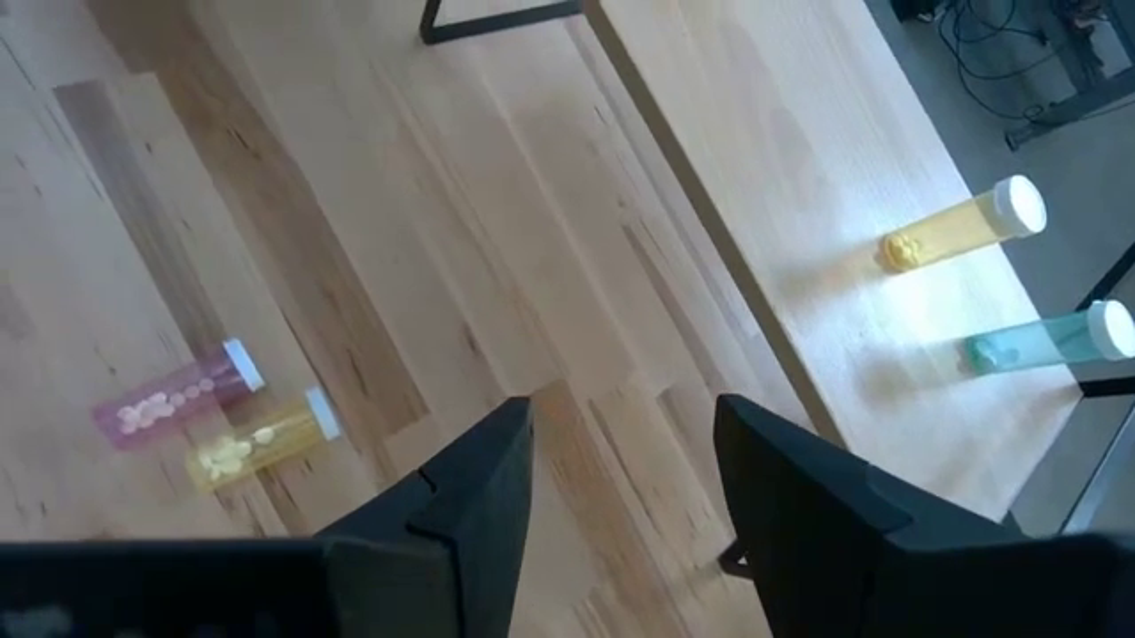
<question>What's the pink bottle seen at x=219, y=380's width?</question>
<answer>Around 2.3cm</answer>
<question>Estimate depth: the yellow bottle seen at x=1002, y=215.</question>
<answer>Around 24.4cm</answer>
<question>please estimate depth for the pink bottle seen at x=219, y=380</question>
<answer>Around 27.4cm</answer>
